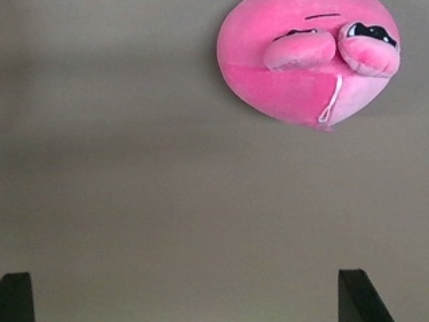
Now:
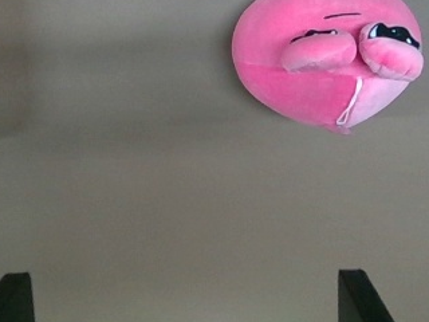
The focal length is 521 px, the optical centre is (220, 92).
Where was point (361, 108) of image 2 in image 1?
[342, 105]
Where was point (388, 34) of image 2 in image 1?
[366, 33]
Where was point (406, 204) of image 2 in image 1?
[389, 202]
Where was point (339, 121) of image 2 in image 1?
[321, 119]
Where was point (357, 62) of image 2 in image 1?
[336, 60]
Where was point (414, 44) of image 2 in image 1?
[391, 43]
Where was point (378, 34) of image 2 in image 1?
[357, 33]
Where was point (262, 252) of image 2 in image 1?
[248, 252]
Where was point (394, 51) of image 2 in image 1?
[372, 49]
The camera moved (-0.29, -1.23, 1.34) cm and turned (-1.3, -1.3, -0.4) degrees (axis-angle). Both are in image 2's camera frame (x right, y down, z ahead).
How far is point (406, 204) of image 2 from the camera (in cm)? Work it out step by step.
Match in image 1: (389, 202)
Lens distortion: small
Without the rotation = (389, 202) rotated by (1.3, 1.3, 0.4) degrees = (401, 192)
Disparity in y = 192 - 204 = -12 px
Pixels from centre = 192 - 92 = 100 px
Depth = (focal length * move down - pixels from centre * move ahead) / disparity = (521 * (-1.23) - 100 * 1.34) / (-12) = (-640.83 - 134) / (-12) = -774.83 / (-12) = 64.6 cm
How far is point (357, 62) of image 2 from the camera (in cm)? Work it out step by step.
Match in image 1: (336, 60)
Lens distortion: small
Without the rotation = (336, 60) rotated by (1.3, 1.3, 0.4) degrees = (349, 49)
Disparity in y = 49 - 62 = -13 px
Pixels from centre = 49 - 92 = -43 px
Depth = (focal length * move down - pixels from centre * move ahead) / disparity = (521 * (-1.23) - (-43) * 1.34) / (-13) = (-640.83 - (-57.62)) / (-13) = -583.21 / (-13) = 44.9 cm
